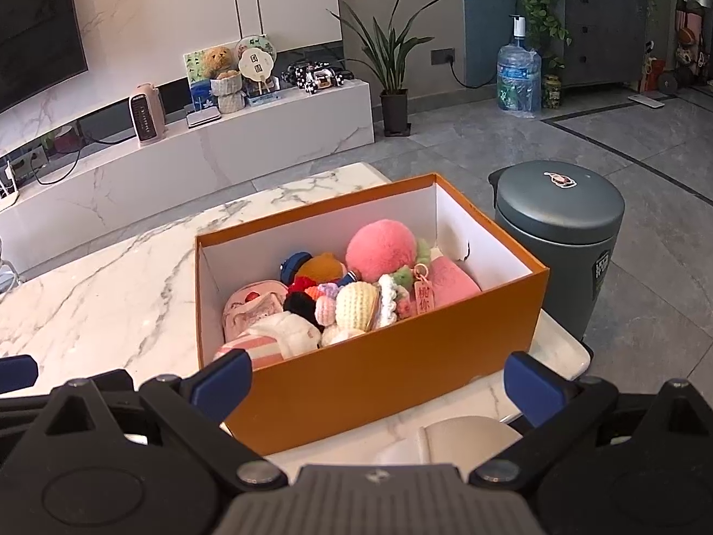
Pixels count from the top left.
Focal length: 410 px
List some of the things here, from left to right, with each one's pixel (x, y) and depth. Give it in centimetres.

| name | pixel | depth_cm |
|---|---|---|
| teddy bear | [216, 60] | 149.2 |
| orange storage box | [376, 375] | 31.6 |
| pink plush ball | [380, 247] | 42.9 |
| large water bottle | [519, 82] | 205.7 |
| gray trash can | [569, 216] | 61.1 |

